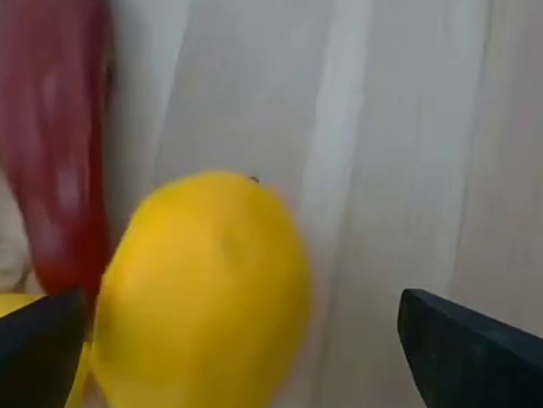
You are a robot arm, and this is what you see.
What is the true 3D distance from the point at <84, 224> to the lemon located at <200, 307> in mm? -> 48mm.
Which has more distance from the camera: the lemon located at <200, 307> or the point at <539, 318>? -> The point at <539, 318>.
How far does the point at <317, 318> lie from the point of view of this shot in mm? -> 139mm.
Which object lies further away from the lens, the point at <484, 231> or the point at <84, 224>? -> The point at <484, 231>.
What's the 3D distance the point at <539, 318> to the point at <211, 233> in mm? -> 97mm.
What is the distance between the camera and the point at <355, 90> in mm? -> 152mm.
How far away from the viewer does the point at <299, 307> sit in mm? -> 109mm.
